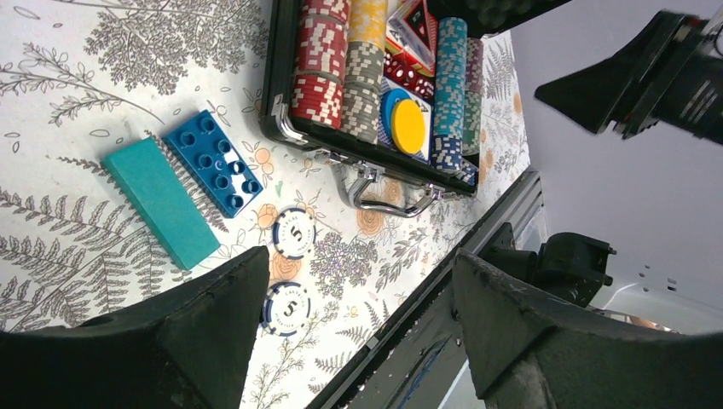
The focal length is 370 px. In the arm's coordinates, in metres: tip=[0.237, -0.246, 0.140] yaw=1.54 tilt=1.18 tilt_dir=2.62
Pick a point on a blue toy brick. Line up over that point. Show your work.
Blue toy brick: pixel (139, 168)
Going straight down, the gripper lands at: (217, 247)
Gap right in the image ≈ -0.046 m
Gap up in the image ≈ 0.043 m
Image right, in the arm's axes = (cos(yaw), sin(yaw)) = (cos(1.54), sin(1.54)) = (0.031, 1.000)
Image up, in the arm's axes = (-sin(yaw), cos(yaw)) = (-1.000, 0.031)
Move = gap right * image right + gap up * image up = -0.046 * (0.031, 1.000) + 0.043 * (-1.000, 0.031) = (-0.044, -0.045) m
Goal = tip + move = (0.237, -0.246) + (-0.044, -0.045) = (0.193, -0.291) m
Distance to move = sqrt((-0.044)^2 + (-0.045)^2) = 0.063 m
Already lined up (within 0.02 m)? 0.063 >= 0.02, so no
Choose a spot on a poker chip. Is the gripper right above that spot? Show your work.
Poker chip: pixel (294, 226)
Going straight down, the gripper lands at: (217, 247)
Gap right in the image ≈ 0.067 m
Gap up in the image ≈ 0.015 m
Image right, in the arm's axes = (cos(yaw), sin(yaw)) = (cos(1.54), sin(1.54)) = (0.031, 1.000)
Image up, in the arm's axes = (-sin(yaw), cos(yaw)) = (-1.000, 0.031)
Move = gap right * image right + gap up * image up = 0.067 * (0.031, 1.000) + 0.015 * (-1.000, 0.031) = (-0.013, 0.067) m
Goal = tip + move = (0.237, -0.246) + (-0.013, 0.067) = (0.224, -0.179) m
Distance to move = sqrt((-0.013)^2 + 0.067^2) = 0.068 m
Lined up (within 0.02 m)? 0.068 >= 0.02, so no
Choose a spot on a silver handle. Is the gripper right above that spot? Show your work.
Silver handle: pixel (367, 178)
Going straight down, the gripper lands at: (217, 247)
Gap right in the image ≈ 0.120 m
Gap up in the image ≈ 0.056 m
Image right, in the arm's axes = (cos(yaw), sin(yaw)) = (cos(1.54), sin(1.54)) = (0.031, 1.000)
Image up, in the arm's axes = (-sin(yaw), cos(yaw)) = (-1.000, 0.031)
Move = gap right * image right + gap up * image up = 0.120 * (0.031, 1.000) + 0.056 * (-1.000, 0.031) = (-0.052, 0.122) m
Goal = tip + move = (0.237, -0.246) + (-0.052, 0.122) = (0.185, -0.124) m
Distance to move = sqrt((-0.052)^2 + 0.122^2) = 0.133 m
Lined up (within 0.02 m)? 0.133 >= 0.02, so no
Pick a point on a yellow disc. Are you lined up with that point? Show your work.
Yellow disc: pixel (407, 119)
Going straight down, the gripper lands at: (217, 247)
Gap right in the image ≈ 0.164 m
Gap up in the image ≈ 0.115 m
Image right, in the arm's axes = (cos(yaw), sin(yaw)) = (cos(1.54), sin(1.54)) = (0.031, 1.000)
Image up, in the arm's axes = (-sin(yaw), cos(yaw)) = (-1.000, 0.031)
Move = gap right * image right + gap up * image up = 0.164 * (0.031, 1.000) + 0.115 * (-1.000, 0.031) = (-0.110, 0.168) m
Goal = tip + move = (0.237, -0.246) + (-0.110, 0.168) = (0.127, -0.078) m
Distance to move = sqrt((-0.110)^2 + 0.168^2) = 0.201 m
Lined up (within 0.02 m)? 0.201 >= 0.02, so no
